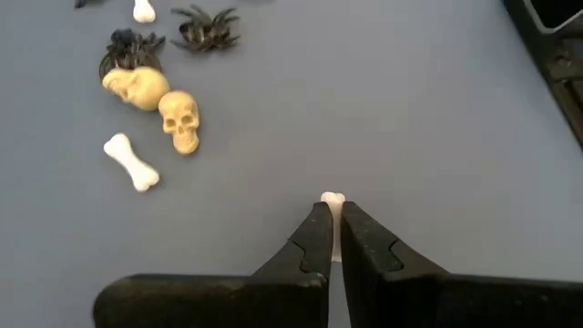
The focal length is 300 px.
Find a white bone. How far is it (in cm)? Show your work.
Pixel: (130, 161)
Endpoints: (110, 138), (151, 186)
Size in the image = sqrt((151 - 110)^2 + (186 - 138)^2) = 63 px
Actual size ≈ 2.5 cm
Depth = focal length * actual size / size in the image = 300 * 2.5 / 63 = 11.9 cm
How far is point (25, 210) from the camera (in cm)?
10.5
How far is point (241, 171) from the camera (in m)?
0.119
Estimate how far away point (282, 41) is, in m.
0.144
